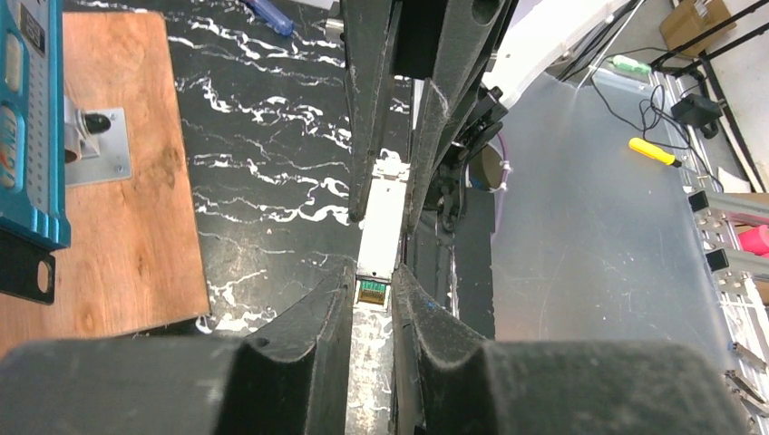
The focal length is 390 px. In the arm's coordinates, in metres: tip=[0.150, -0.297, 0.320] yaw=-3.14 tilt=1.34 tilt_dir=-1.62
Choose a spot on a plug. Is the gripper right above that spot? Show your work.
Plug: at (374, 237)
Where the gripper would land: (371, 267)
Error right in the image ~ -0.002 m
Error up in the image ~ 0.006 m
Image right, in the arm's axes = (cos(yaw), sin(yaw)) = (cos(-3.14), sin(-3.14)) = (-1.000, -0.002)
Image up, in the arm's axes = (-sin(yaw), cos(yaw)) = (0.002, -1.000)
Move = error right * image right + error up * image up = -0.002 * (-1.000, -0.002) + 0.006 * (0.002, -1.000) = (0.002, -0.006) m
New position = tip + move = (0.150, -0.297) + (0.002, -0.006) = (0.152, -0.303) m
Distance to move = sqrt(0.002**2 + (-0.006)**2) = 0.006 m
Lined up (within 0.02 m)? 0.006 < 0.02, so yes
